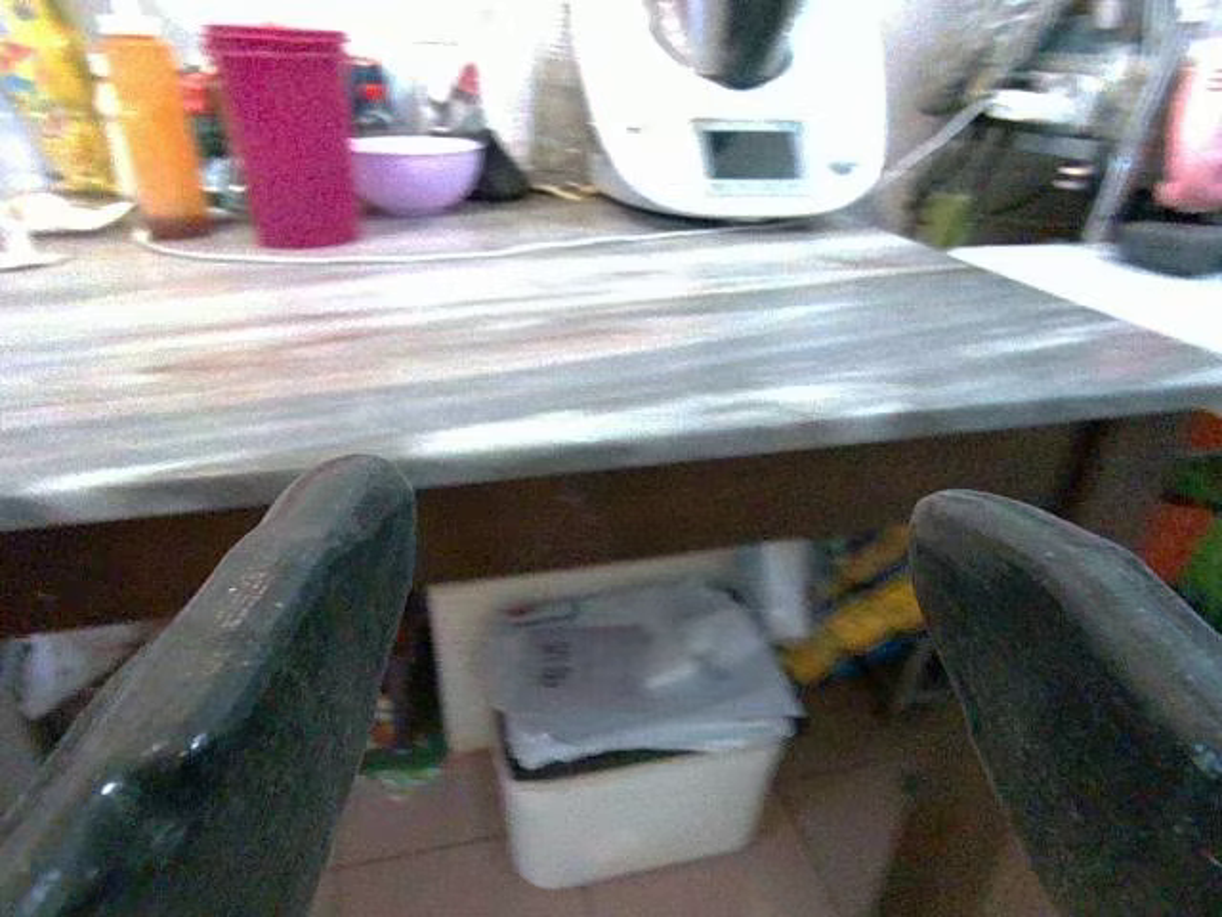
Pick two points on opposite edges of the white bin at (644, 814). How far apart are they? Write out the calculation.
True size: about 28.8 cm
Edges: (507, 817), (759, 813)
Size in pixels = sqrt((759 - 507)^2 + (817 - 813)^2) = 252 px
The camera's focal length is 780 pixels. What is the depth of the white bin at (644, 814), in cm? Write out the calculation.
Depth = focal length * true size / size in pixels = 780 * 28.8 / 252 = 89.1 cm
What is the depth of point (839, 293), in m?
0.53
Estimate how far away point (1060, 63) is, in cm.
80.9
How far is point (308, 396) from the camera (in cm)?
35.5
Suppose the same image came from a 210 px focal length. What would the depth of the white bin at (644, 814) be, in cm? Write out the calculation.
Depth = focal length * true size / size in pixels = 210 * 28.8 / 252 = 24.0 cm
